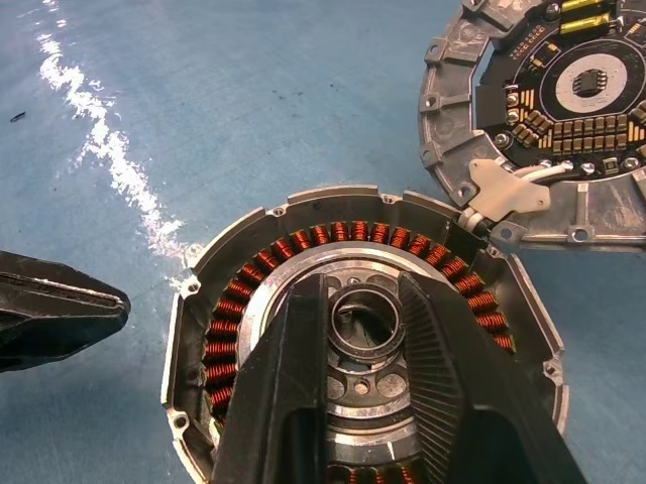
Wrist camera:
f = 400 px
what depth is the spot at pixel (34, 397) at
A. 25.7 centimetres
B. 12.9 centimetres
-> B.
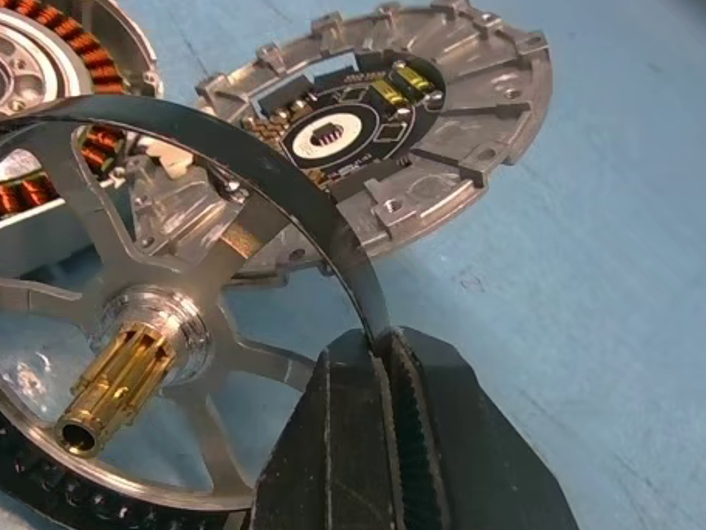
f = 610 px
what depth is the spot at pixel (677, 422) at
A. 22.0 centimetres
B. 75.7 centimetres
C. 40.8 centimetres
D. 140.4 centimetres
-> A.
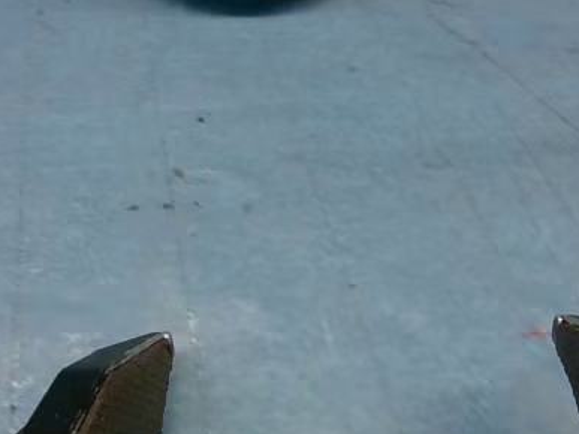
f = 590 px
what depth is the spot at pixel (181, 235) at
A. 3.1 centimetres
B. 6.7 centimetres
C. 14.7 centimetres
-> C.
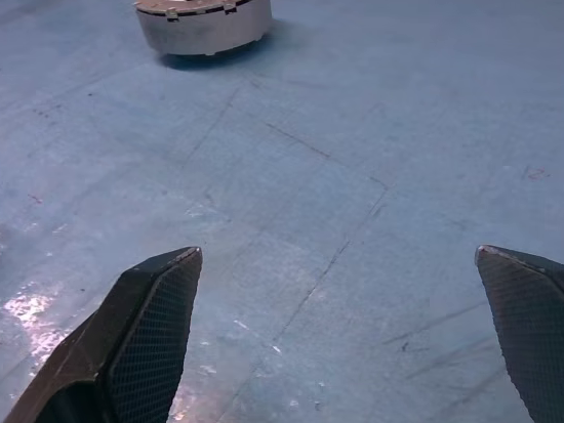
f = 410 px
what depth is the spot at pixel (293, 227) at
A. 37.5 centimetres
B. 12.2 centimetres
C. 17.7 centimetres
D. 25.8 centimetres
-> C.
